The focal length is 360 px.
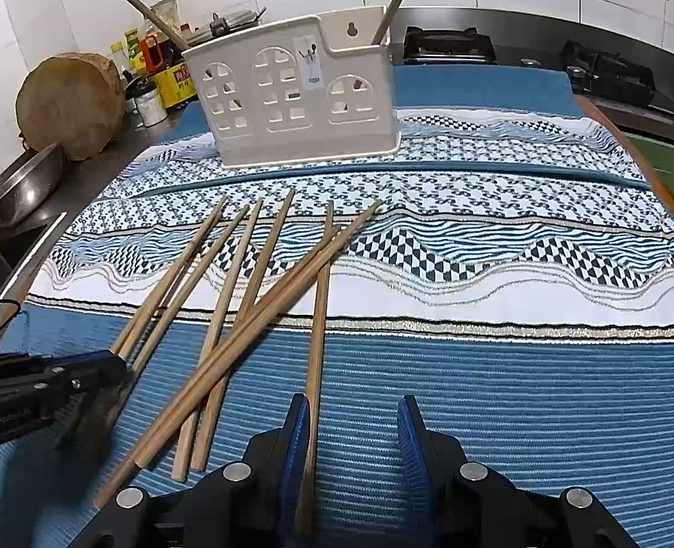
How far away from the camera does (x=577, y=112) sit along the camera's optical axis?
1.225ft

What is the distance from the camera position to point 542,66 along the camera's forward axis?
2.140 feet

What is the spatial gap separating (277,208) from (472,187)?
0.537 ft

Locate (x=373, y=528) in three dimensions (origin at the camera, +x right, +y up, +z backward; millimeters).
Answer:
(15, -108, -125)

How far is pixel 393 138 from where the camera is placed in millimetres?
321

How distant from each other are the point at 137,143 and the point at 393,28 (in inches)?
30.23

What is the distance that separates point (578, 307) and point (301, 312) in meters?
0.171

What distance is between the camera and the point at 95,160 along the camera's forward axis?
2.232ft

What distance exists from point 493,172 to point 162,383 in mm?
308

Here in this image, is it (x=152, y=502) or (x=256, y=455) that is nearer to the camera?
(x=152, y=502)

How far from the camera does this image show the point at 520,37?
2.597ft

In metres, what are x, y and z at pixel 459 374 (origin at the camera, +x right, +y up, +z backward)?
(0.062, -0.050, -0.170)

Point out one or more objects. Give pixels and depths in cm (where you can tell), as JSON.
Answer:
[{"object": "metal bowl", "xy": [24, 187]}, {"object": "chopstick", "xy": [318, 339], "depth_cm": 19.6}, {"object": "round wooden block", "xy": [71, 105]}, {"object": "gas stove", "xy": [448, 44], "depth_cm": 66.9}]

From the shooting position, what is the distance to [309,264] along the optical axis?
0.751 feet

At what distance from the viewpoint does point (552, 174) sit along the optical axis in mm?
270

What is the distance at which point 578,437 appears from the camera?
13.1 cm

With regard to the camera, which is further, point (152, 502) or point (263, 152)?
point (263, 152)
